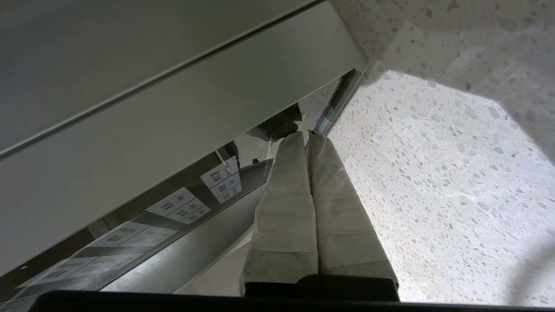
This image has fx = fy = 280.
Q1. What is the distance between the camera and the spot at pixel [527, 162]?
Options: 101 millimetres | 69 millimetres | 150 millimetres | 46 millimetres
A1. 101 millimetres

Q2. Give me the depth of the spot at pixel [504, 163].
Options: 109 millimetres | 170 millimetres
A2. 109 millimetres

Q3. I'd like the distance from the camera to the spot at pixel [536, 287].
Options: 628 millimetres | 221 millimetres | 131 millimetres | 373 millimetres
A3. 131 millimetres

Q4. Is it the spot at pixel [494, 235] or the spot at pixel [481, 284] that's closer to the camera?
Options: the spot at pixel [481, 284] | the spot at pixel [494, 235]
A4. the spot at pixel [494, 235]

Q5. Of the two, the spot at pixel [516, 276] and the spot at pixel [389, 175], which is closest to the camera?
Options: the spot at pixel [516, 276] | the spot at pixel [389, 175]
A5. the spot at pixel [516, 276]

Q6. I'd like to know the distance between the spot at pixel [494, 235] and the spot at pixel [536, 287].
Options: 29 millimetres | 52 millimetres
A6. 29 millimetres

